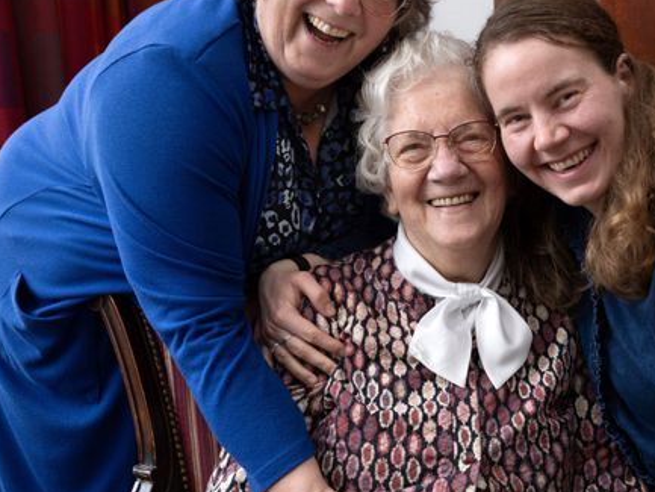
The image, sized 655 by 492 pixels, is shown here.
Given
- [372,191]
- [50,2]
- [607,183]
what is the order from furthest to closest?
[50,2]
[372,191]
[607,183]

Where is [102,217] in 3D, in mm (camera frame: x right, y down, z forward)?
(-323, -39, 1584)

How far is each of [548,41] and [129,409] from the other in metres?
0.87

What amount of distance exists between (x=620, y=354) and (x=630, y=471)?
177mm

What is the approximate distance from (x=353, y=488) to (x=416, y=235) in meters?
0.35

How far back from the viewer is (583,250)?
4.46ft

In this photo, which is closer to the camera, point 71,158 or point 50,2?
point 71,158

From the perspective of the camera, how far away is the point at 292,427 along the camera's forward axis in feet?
4.26

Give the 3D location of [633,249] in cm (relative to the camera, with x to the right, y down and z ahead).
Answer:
(36, 0, 119)

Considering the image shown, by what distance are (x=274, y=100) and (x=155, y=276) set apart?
31 centimetres

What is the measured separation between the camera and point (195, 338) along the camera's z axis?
134cm

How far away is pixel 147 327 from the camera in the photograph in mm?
1573

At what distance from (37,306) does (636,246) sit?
3.12 ft

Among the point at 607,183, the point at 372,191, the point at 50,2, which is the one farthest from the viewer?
the point at 50,2

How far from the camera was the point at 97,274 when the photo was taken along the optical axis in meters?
1.59

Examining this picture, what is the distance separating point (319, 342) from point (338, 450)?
144mm

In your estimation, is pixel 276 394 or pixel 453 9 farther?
pixel 453 9

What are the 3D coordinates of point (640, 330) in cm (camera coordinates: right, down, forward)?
(39, 10, 124)

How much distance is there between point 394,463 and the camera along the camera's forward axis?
4.29 feet

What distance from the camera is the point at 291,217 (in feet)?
5.01

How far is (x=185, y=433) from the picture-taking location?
1603 mm

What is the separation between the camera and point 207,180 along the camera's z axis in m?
1.38

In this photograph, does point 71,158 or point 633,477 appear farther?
point 71,158
